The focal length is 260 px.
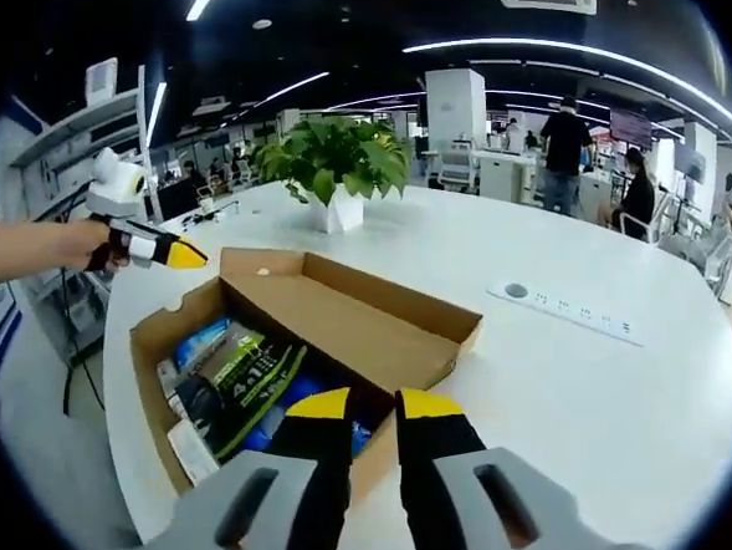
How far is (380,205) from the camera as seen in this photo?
84.8 centimetres

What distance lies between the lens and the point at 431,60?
3622 millimetres

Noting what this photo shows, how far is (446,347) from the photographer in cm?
25.9

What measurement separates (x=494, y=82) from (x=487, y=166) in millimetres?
4007

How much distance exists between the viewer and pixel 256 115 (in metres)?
5.505

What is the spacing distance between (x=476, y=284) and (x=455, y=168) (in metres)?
2.925

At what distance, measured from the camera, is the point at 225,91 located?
152.56 inches

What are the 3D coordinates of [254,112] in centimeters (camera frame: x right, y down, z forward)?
(-294.8, -423.1, 543.8)

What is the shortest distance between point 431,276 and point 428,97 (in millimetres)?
5613

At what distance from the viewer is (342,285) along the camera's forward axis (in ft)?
1.243

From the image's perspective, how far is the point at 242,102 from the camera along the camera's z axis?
4720 mm

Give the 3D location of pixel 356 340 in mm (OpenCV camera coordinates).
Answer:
(-9, 59, 233)

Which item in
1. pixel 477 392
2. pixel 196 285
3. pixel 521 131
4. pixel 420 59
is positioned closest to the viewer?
pixel 477 392

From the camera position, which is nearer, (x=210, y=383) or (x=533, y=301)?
(x=210, y=383)

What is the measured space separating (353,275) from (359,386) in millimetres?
208

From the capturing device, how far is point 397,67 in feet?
13.204

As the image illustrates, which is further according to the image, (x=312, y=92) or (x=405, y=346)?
(x=312, y=92)

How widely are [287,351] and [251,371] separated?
0.129 feet

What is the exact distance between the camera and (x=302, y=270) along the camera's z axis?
16.99 inches

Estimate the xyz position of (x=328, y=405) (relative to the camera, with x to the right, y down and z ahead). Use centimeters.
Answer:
(-1.5, 5.2, 9.5)

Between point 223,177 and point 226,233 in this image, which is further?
point 223,177

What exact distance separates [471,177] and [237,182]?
4.697 meters

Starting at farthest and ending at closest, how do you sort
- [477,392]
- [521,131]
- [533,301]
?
[521,131]
[533,301]
[477,392]
